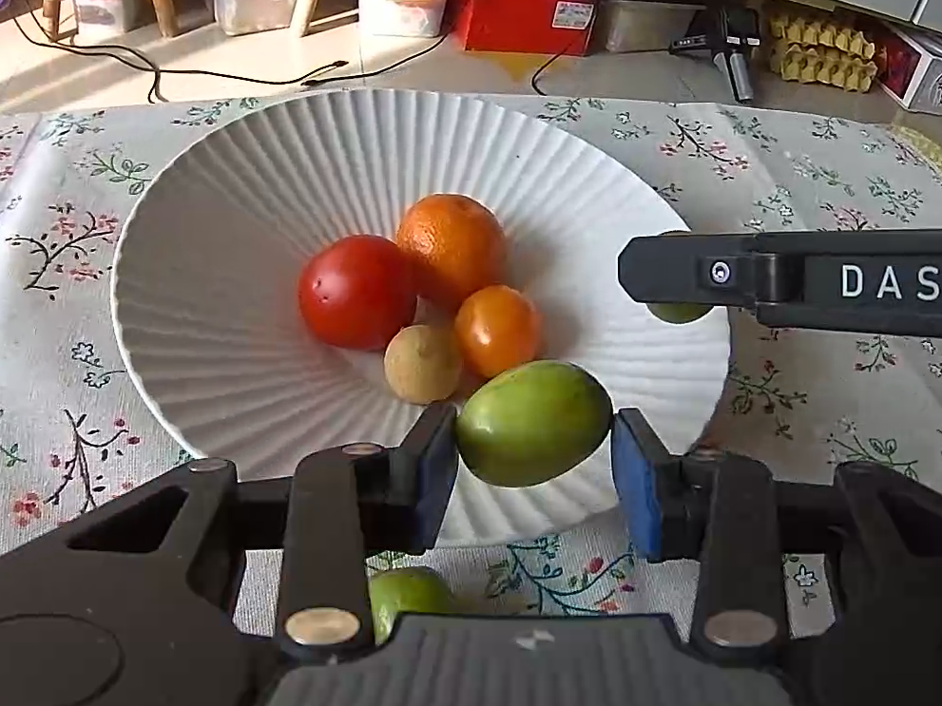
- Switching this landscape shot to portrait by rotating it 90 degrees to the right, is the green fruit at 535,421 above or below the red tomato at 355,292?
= below
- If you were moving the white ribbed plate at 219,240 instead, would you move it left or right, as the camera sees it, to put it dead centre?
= right
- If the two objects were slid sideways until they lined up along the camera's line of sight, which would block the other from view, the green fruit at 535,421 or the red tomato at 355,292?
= the green fruit
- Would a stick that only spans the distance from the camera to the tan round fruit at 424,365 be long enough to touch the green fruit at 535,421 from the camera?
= yes
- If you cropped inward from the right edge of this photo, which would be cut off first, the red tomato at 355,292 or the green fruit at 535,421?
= the green fruit
